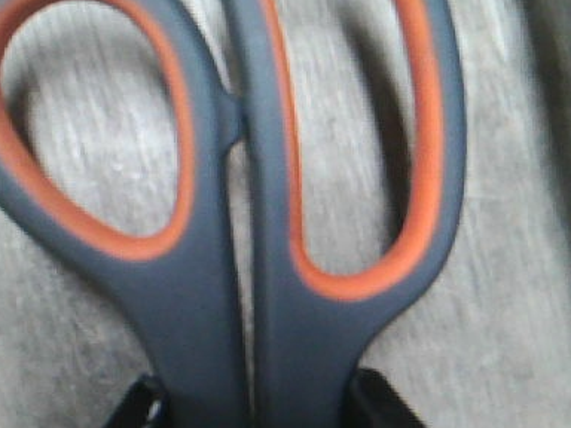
Prompt: Tell me how far into the scene point (454, 34) sits, measured from the camera. (in inches) Leave out the unit.
Response: 4.5

Prompt: what depth is point (362, 137) at
(in inches) Leave out the unit.
Response: 5.7

Prompt: Determine whether point (409, 385) is positioned at a distance of less than 10 inches from the camera. Answer yes or no.
Response: yes

Prompt: Depth reading at point (336, 95), in inches? Leave out the unit.
Response: 5.7

Prompt: For the log: distance between point (161, 155) and point (336, 95), in inches? Leave out the unit.
Response: 1.4

Prompt: Give an estimate of the distance between point (454, 34) and point (278, 339). (in inches) Leave out the unit.
Response: 2.1

Prompt: what is distance between point (286, 382) and point (409, 385)
(in inches) Leave out the unit.
Response: 1.9

Prompt: If you measured from the camera, would point (161, 155) or point (278, 339) be closer?
Response: point (278, 339)

